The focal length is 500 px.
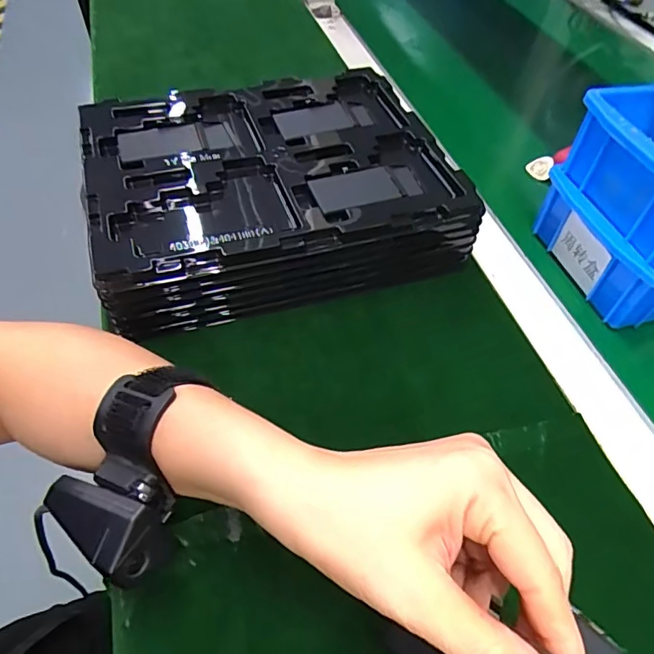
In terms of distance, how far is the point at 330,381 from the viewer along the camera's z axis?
13.42 inches

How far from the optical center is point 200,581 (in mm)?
258

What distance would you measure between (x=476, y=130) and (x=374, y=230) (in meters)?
0.633

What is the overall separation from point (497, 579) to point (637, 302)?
24.7 cm

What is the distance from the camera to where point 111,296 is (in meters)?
0.306

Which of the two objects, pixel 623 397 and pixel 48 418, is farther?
pixel 623 397

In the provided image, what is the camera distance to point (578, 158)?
378 millimetres

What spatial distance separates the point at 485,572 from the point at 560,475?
0.427ft

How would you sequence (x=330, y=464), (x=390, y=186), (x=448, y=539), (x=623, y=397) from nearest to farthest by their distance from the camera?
(x=448, y=539) → (x=330, y=464) → (x=623, y=397) → (x=390, y=186)

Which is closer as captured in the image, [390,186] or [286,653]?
[286,653]

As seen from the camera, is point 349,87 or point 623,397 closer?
point 623,397

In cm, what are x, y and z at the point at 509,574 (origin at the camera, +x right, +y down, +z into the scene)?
(6.3, 8.5, 17.1)

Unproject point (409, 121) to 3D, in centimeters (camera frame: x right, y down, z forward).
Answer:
(7.1, -17.7, 42.7)

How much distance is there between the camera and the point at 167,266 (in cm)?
30.9

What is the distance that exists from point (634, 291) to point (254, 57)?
459 millimetres

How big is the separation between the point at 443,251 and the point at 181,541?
0.887 feet

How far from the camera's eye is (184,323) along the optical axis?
1.145ft

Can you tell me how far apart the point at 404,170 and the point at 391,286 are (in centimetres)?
9.1

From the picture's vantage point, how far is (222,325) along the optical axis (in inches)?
14.24

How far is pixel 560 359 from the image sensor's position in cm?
35.8

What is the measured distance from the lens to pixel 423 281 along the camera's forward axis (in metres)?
0.395

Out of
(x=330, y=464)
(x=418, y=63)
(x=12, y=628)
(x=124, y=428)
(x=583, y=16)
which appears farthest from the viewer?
(x=583, y=16)

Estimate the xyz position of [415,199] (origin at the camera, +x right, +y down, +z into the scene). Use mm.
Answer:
(67, -96, 373)
